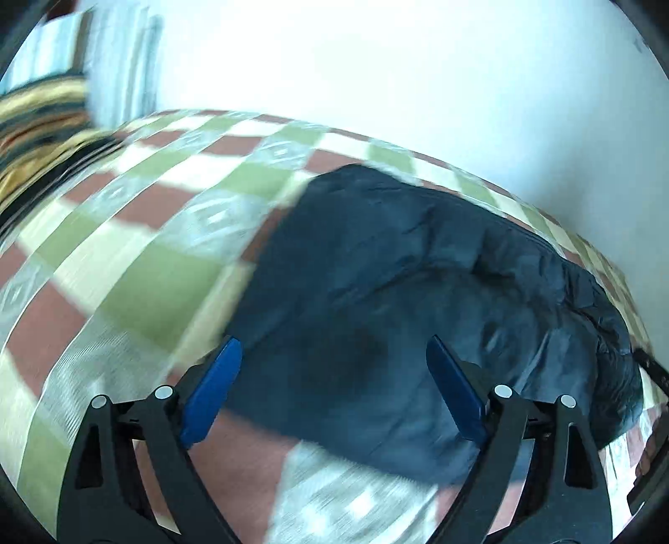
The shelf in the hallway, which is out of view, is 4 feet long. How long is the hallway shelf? 4 feet
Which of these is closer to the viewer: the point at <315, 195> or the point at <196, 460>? the point at <196, 460>
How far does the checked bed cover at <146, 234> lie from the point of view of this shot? 220 millimetres
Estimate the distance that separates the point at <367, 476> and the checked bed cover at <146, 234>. 292 millimetres
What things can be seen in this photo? Dark puffy fabric item, checked cover, striped fabrics, pale wall, gripper fingers
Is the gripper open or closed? The gripper is open, with its two fingers spread apart.
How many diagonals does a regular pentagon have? A regular pentagon has five diagonals.
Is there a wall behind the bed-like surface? Yes, a pale wall is behind it.
